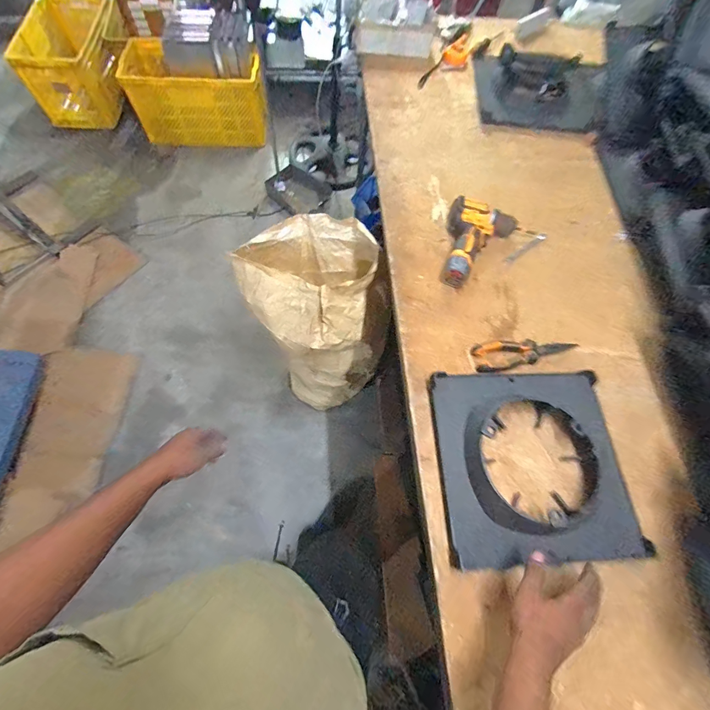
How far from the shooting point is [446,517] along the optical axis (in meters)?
0.547

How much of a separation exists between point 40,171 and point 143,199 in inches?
24.35

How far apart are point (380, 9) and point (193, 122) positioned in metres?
1.282

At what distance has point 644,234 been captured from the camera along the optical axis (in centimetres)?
77.9

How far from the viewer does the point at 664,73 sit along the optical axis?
78.3 cm

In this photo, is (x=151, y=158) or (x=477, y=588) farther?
(x=151, y=158)

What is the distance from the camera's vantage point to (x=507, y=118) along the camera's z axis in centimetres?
98.2

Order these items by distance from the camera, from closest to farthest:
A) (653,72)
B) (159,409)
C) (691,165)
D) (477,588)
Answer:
(477,588)
(691,165)
(653,72)
(159,409)

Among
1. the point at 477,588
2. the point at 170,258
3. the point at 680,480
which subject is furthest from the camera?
the point at 170,258

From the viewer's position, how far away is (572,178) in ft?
2.878

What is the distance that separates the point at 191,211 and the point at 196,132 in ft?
1.586

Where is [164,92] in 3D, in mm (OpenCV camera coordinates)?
(-931, -1279, 1742)

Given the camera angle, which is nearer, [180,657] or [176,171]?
[180,657]

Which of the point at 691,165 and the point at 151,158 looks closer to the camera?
the point at 691,165

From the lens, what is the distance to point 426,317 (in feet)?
2.282

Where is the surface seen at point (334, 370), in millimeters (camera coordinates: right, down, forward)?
(-61, 47, 1082)

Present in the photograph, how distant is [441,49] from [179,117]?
145.6cm

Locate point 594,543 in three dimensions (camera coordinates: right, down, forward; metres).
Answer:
(0.356, 0.280, 0.531)

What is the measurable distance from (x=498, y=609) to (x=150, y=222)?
2.069 meters

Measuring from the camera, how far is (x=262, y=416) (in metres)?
1.408

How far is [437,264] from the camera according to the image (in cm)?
75.5

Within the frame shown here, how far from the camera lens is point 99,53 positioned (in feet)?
6.078

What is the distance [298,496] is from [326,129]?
1.812 metres
